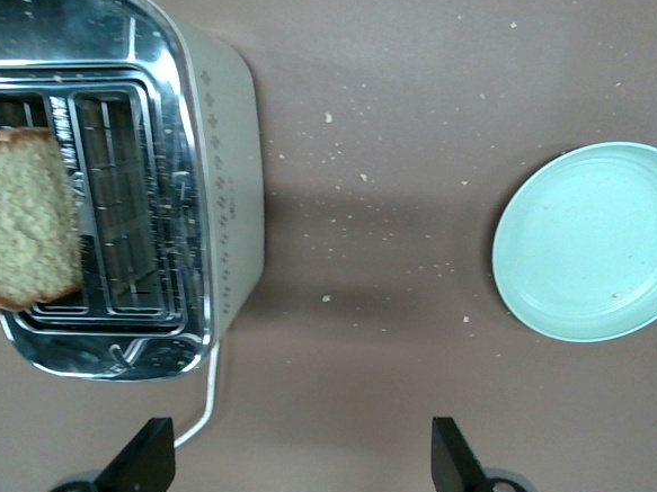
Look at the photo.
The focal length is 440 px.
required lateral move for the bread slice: Left.
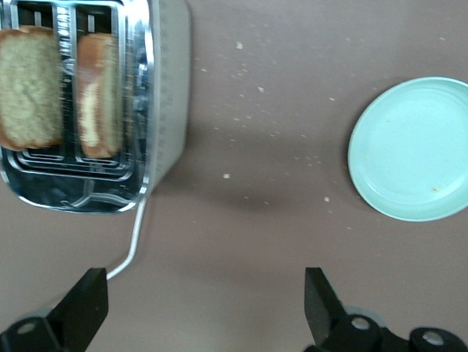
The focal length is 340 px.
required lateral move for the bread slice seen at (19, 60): Left.
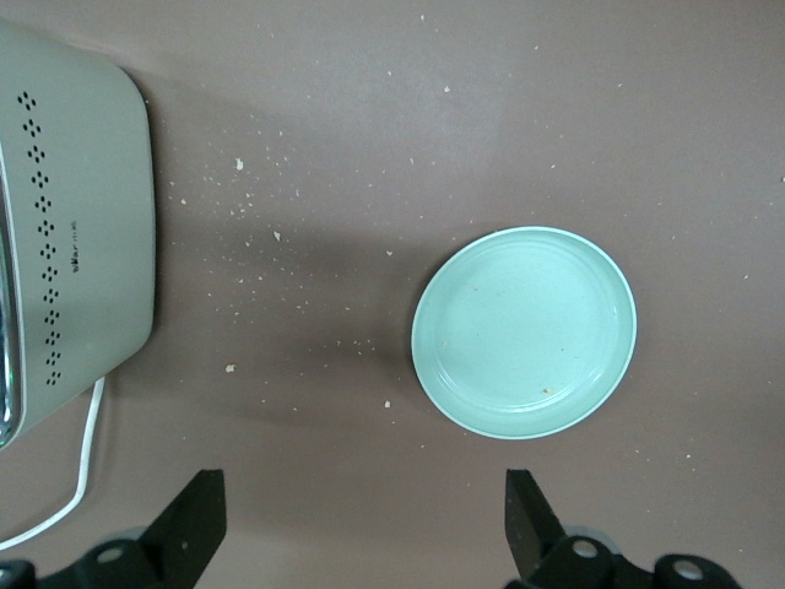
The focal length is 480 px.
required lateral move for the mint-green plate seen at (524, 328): Right.
